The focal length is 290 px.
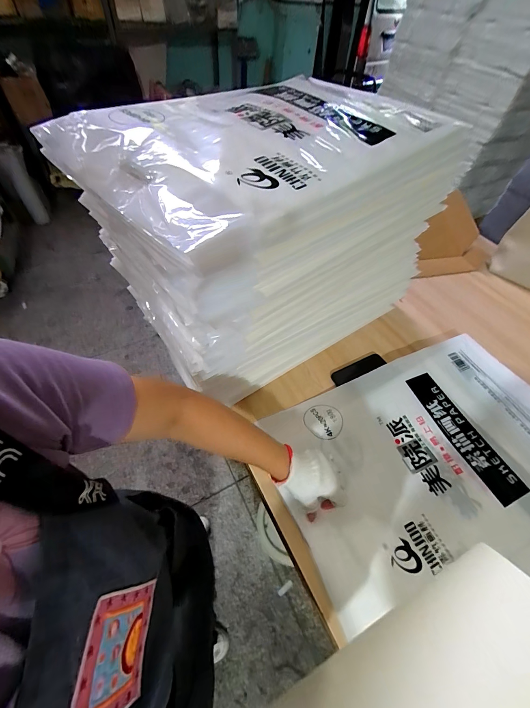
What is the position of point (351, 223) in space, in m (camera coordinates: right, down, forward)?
(0.124, -0.188, 0.416)

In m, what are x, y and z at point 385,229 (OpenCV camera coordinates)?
(0.218, -0.225, 0.523)

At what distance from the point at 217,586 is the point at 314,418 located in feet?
2.97

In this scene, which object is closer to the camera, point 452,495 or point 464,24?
point 452,495

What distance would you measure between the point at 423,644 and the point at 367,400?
0.40 metres

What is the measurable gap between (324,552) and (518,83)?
2.55 m

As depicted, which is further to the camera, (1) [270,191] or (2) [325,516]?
(2) [325,516]

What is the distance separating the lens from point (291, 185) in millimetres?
346

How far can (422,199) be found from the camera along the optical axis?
0.54 metres

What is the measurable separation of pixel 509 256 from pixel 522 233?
70 mm

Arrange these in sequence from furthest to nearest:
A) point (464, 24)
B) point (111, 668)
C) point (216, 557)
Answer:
point (464, 24), point (216, 557), point (111, 668)

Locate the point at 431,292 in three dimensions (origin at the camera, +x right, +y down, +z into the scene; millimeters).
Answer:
(514, -188, 894)

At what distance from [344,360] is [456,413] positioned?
0.870 ft

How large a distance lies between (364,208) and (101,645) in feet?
1.76

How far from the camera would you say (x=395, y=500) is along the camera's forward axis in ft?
1.72

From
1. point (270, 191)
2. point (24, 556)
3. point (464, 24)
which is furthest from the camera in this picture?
point (464, 24)

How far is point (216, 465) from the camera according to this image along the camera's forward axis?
1.31 meters

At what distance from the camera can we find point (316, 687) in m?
0.32

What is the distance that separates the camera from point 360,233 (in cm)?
46.0

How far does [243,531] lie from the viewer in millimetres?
1191

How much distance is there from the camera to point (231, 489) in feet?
4.16

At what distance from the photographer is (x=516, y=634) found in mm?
247

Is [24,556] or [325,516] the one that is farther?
[325,516]
